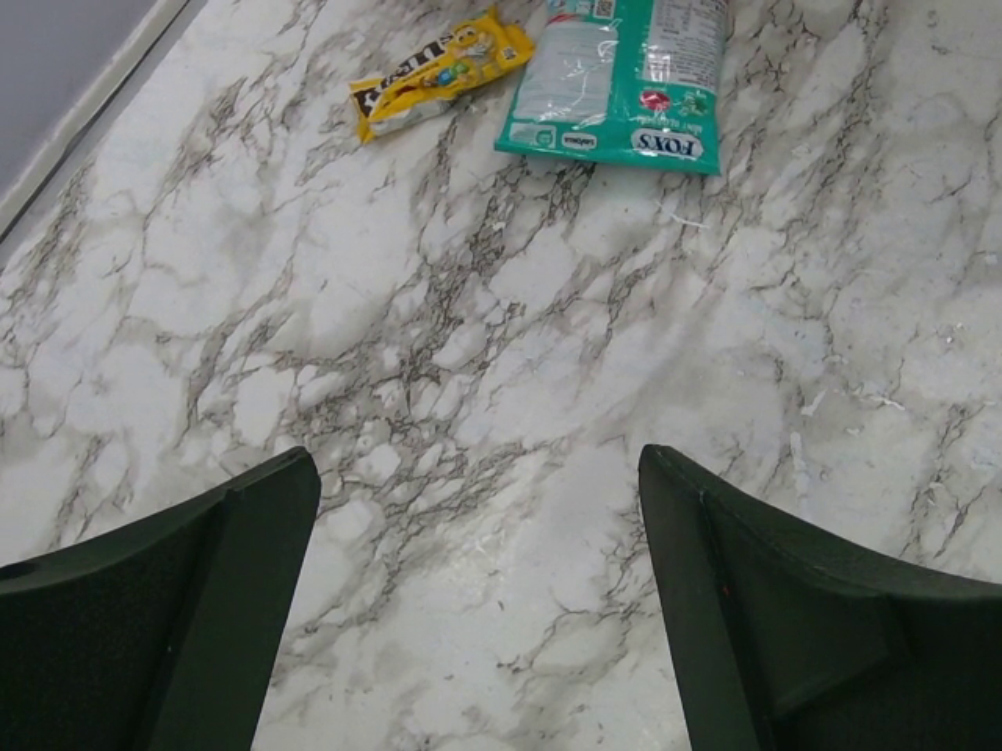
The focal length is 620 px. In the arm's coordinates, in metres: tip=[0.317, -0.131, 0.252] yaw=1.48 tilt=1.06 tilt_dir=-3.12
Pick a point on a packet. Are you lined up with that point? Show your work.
Packet: pixel (617, 86)
Going straight down, the gripper lands at: (567, 477)
Gap right in the picture ≈ 0.039 m
Gap up in the picture ≈ 0.232 m
Picture right, in the arm's axes = (cos(yaw), sin(yaw)) = (cos(1.48), sin(1.48)) = (0.091, 0.996)
Picture up, in the arm's axes = (-sin(yaw), cos(yaw)) = (-0.996, 0.091)
Move = gap right × picture right + gap up × picture up = 0.039 × (0.091, 0.996) + 0.232 × (-0.996, 0.091) = (-0.228, 0.060) m
New position = tip + move = (0.317, -0.131) + (-0.228, 0.060) = (0.089, -0.071) m
Length of the move = √((-0.228)² + 0.060²) = 0.236 m
Lined up (within 0.02 m)? 0.236 ≥ 0.02, so no
